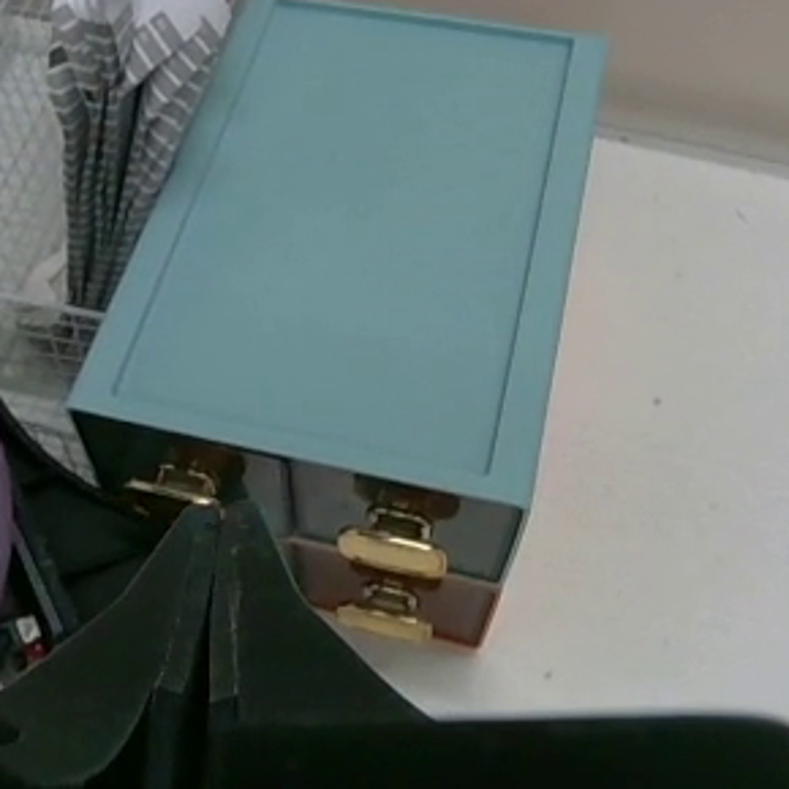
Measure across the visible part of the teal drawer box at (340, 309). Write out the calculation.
Actual size ≈ 16.1 cm
Edge pixels: (125, 273), (557, 346)
Size in the image = sqrt((557 - 125)^2 + (346 - 273)^2) = 438 px
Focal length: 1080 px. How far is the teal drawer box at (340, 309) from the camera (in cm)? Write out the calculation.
Depth = focal length * actual size / size in the image = 1080 * 16.1 / 438 = 39.7 cm
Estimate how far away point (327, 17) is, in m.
0.48
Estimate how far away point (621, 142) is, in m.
0.63
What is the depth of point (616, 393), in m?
0.54
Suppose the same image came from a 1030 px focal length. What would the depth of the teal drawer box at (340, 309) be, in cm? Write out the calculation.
Depth = focal length * actual size / size in the image = 1030 * 16.1 / 438 = 37.9 cm
